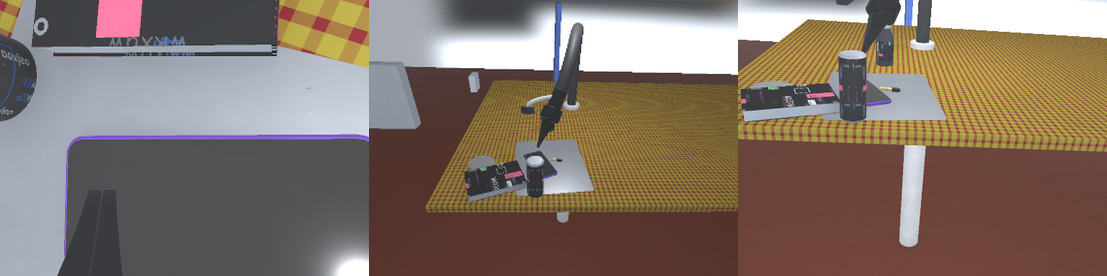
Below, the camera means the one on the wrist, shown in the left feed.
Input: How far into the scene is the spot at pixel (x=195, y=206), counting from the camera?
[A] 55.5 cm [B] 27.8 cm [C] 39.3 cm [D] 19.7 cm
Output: D
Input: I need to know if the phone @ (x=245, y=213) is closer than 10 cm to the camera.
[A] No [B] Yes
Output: A
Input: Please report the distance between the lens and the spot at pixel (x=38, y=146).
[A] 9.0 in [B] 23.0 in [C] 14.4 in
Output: A
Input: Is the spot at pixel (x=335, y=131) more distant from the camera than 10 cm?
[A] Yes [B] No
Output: A
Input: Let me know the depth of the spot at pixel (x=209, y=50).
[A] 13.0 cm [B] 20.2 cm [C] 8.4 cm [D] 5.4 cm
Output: B
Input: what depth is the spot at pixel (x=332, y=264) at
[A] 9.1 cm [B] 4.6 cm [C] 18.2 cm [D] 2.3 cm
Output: C
